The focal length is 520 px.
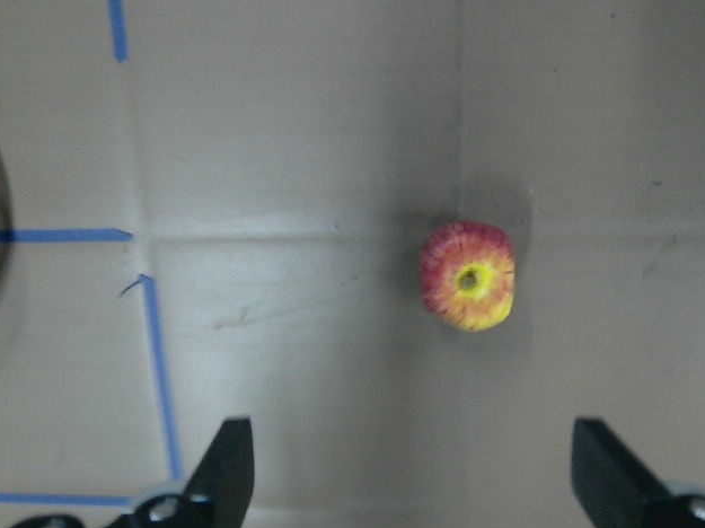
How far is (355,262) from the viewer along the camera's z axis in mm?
375

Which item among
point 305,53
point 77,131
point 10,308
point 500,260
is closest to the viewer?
point 500,260

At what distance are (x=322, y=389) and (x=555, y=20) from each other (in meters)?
0.301

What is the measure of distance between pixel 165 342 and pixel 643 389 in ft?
1.170

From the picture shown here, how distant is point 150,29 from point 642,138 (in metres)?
0.336

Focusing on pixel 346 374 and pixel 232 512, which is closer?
pixel 232 512

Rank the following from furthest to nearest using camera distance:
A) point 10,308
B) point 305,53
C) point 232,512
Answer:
1. point 10,308
2. point 305,53
3. point 232,512

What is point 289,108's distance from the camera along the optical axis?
1.172 feet

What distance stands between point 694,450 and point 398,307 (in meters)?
0.245

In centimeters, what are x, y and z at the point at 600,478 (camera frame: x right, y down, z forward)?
(6.1, 5.3, 12.8)

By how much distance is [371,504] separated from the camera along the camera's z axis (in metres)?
0.415

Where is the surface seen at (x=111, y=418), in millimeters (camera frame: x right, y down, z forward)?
(-192, 123, 419)

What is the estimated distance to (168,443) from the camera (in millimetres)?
419

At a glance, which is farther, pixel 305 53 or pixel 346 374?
pixel 346 374

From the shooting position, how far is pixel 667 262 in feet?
1.174

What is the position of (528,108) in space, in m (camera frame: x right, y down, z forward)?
(0.116, -0.103, 0.345)

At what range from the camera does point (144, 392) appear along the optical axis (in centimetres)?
41.1

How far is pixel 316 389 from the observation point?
1.307 feet

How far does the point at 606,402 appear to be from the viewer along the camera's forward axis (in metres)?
0.382

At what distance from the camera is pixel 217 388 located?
0.405 metres

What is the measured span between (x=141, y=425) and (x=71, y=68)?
27.1 cm

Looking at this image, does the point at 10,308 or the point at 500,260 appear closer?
the point at 500,260

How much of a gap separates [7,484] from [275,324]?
27.7cm
